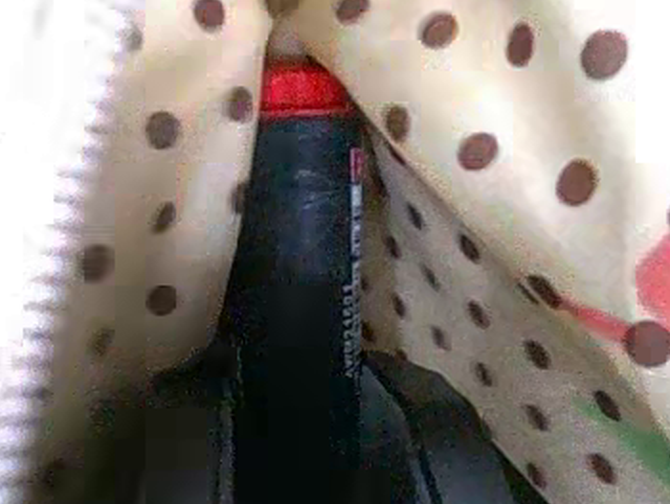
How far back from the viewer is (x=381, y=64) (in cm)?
9.0

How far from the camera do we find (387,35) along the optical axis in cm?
8.9

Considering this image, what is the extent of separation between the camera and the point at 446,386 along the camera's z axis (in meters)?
0.080

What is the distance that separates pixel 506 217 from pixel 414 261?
2.9 cm

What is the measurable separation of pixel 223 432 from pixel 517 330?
45 mm

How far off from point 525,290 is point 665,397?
0.023 m

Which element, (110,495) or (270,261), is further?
(270,261)

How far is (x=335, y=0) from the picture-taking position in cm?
9.4

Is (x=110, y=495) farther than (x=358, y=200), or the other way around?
(x=358, y=200)

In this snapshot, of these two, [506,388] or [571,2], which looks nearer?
[571,2]

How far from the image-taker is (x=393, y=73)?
8.9 cm

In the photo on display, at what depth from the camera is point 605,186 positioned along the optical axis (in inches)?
2.85

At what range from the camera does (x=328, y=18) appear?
0.310ft

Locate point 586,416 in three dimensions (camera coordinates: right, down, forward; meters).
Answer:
(0.029, 0.019, 0.091)

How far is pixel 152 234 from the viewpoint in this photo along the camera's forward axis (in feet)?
0.274

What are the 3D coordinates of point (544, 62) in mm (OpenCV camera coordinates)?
(19, -18, 75)

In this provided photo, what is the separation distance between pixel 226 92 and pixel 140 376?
3.4cm

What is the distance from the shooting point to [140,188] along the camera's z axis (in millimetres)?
80

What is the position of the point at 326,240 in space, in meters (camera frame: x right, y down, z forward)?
(-0.001, -0.001, 0.091)

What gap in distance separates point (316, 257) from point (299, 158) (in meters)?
0.012
